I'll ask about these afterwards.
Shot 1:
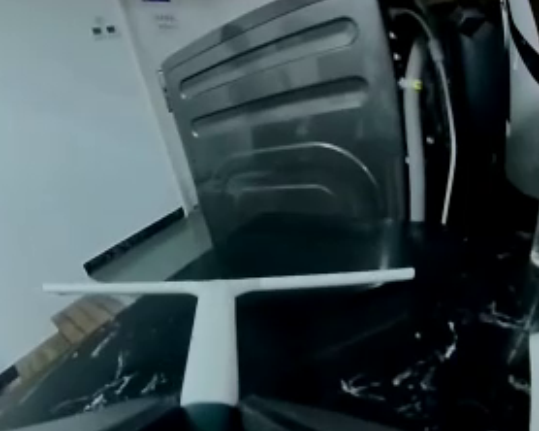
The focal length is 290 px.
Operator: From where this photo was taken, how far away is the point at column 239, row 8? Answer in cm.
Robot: 273.9
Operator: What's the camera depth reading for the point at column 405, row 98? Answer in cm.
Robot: 43.7
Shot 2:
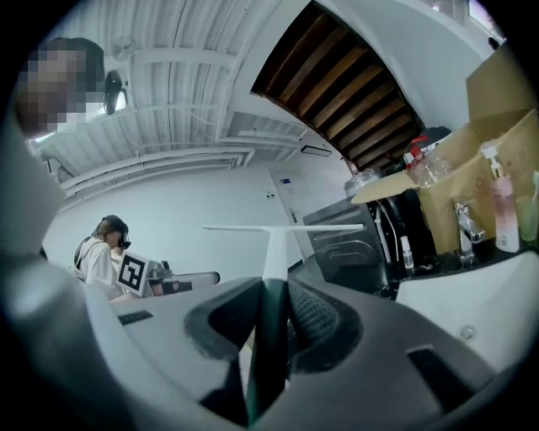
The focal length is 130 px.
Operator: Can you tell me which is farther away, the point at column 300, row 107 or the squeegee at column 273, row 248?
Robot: point at column 300, row 107
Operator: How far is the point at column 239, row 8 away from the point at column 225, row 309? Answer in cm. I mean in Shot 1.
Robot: 341.5
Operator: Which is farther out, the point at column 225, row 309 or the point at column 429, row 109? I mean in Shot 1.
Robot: point at column 429, row 109
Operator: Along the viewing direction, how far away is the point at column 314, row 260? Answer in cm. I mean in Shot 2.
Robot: 236.6
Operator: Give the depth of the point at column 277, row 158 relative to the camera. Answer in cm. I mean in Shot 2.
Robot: 284.8
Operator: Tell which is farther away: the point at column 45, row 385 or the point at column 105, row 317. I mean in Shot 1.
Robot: point at column 105, row 317
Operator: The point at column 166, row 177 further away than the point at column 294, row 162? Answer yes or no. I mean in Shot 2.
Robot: no
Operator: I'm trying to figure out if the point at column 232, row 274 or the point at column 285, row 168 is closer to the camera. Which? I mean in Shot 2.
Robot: point at column 232, row 274
